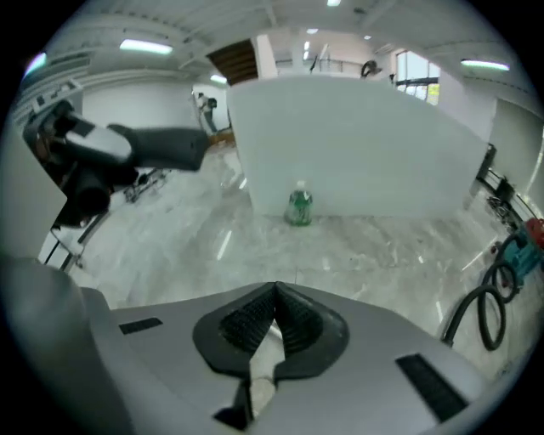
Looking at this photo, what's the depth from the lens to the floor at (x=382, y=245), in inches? ~18.3 inches
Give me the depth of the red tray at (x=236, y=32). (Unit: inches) not in frame
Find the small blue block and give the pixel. no small blue block visible
